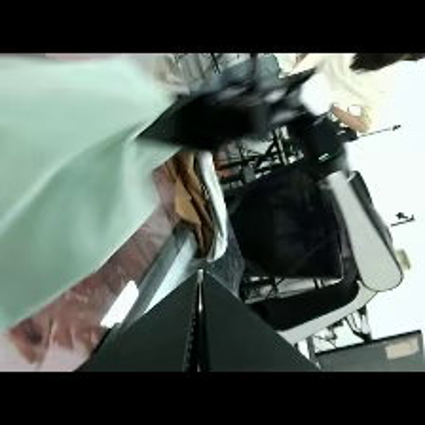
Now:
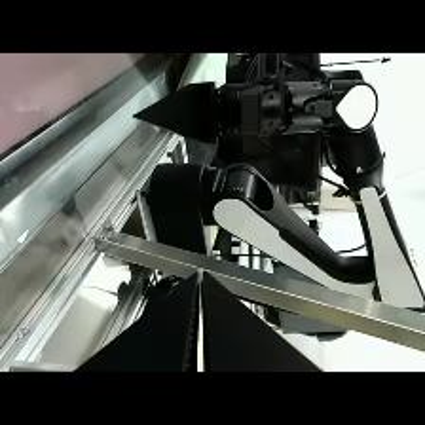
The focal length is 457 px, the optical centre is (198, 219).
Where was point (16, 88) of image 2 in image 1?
[96, 317]
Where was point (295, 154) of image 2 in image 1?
[316, 250]
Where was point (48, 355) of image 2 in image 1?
out of view
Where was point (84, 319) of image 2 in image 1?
out of view
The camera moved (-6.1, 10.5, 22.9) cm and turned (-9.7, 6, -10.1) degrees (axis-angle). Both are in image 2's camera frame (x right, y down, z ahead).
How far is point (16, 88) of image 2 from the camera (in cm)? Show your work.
In image 1: (96, 317)
Lens distortion: small
Without the rotation = (96, 317) rotated by (9.7, -6, 10.1) degrees = (38, 217)
Shift in y = 217 − 88 = 129 px
Pixels from centre = 217 − 219 = -2 px
Depth = (focal length × move down − pixels from centre × move ahead) / shift = (457 × 10.5 − (-2) × 22.9) / 129 = (4798.5 − (-45.8)) / 129 = 4844.3 / 129 = 37.6 cm
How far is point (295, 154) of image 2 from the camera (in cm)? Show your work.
In image 1: (316, 250)
Lens distortion: small
Without the rotation = (316, 250) rotated by (9.7, -6, 10.1) degrees = (266, 189)
Shift in y = 189 − 154 = 35 px
Pixels from centre = 189 − 219 = -30 px
Depth = (focal length × move down − pixels from centre × move ahead) / shift = (457 × 10.5 − (-30) × 22.9) / 35 = (4798.5 − (-687)) / 35 = 5485.5 / 35 = 156.7 cm
